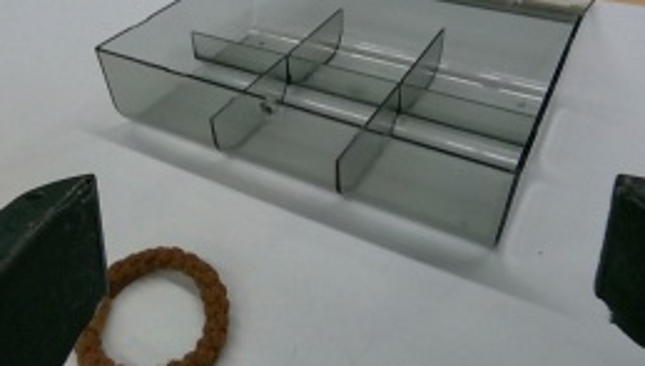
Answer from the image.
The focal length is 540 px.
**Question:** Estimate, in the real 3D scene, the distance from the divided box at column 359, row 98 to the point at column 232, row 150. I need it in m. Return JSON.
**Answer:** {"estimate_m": 0.065}

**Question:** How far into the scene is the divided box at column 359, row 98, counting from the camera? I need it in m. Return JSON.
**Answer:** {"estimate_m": 0.253}

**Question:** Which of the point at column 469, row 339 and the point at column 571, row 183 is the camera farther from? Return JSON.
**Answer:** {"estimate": "point at column 571, row 183"}

